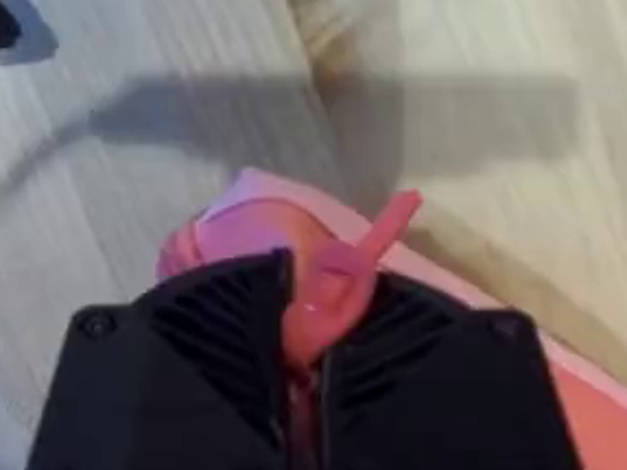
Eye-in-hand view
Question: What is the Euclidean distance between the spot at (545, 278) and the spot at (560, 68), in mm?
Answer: Approximately 77mm.

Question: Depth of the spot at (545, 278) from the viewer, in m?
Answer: Approximately 0.298m.

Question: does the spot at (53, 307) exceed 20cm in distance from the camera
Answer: yes

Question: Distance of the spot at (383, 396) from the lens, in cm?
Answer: 13.2cm.

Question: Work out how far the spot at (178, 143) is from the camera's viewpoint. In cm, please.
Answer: 27.9cm from the camera.

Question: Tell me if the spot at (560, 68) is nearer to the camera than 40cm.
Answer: yes

